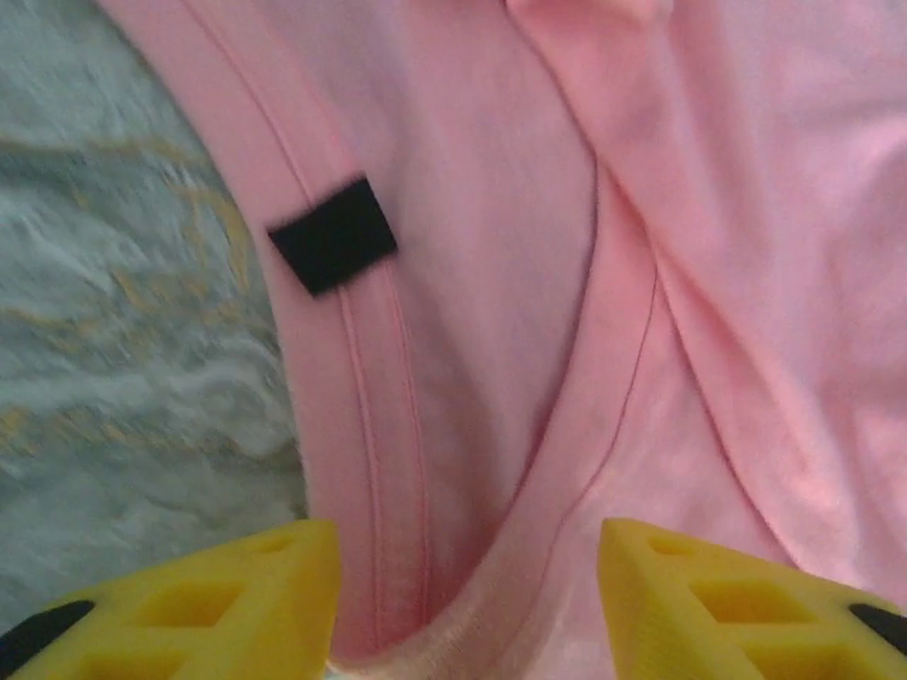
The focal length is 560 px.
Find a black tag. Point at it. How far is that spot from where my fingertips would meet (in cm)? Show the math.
Where the fingertips would meet: pixel (468, 550), depth ≈ 9.3 cm
Black tag: pixel (335, 234), depth ≈ 10.4 cm
Forward = object depth − fingertip depth = 10.4 − 9.3 = 1.1 cm
Right of the fingertips ≈ -2.5 cm
Down from the fingertips ≈ -5.5 cm
Total distance = √(forward² + right² + down²) = √(1.1² + (-2.5)² + (-5.5)²) = 6.1 cm
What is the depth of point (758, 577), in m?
0.070
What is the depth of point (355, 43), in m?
0.108
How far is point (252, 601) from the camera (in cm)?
6.5
